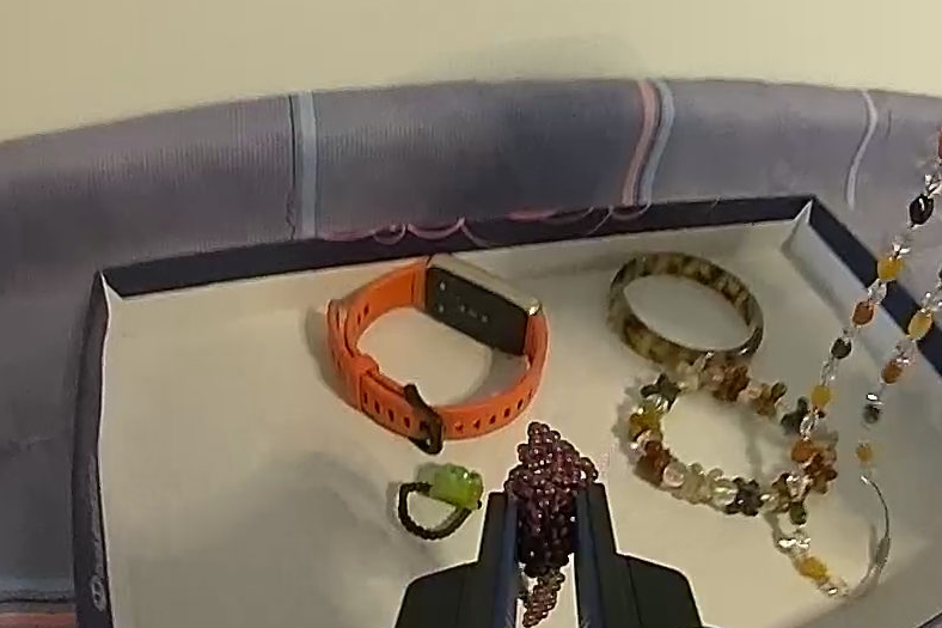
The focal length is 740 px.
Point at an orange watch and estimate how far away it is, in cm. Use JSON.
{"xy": [444, 290], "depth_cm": 24.8}
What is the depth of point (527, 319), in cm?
23.7
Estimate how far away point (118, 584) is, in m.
0.155
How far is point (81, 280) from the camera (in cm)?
26.0
